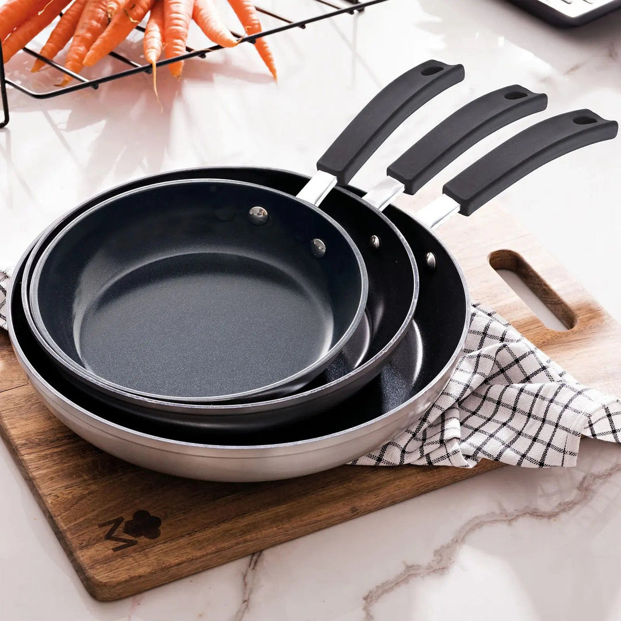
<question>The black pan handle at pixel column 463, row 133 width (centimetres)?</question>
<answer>around 2.4 cm</answer>
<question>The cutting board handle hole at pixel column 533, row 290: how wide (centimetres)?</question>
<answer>around 2.0 cm</answer>
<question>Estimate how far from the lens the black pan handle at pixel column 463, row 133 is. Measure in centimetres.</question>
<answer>around 77.5 cm</answer>
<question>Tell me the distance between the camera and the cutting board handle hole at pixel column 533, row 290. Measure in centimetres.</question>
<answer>around 82.6 cm</answer>
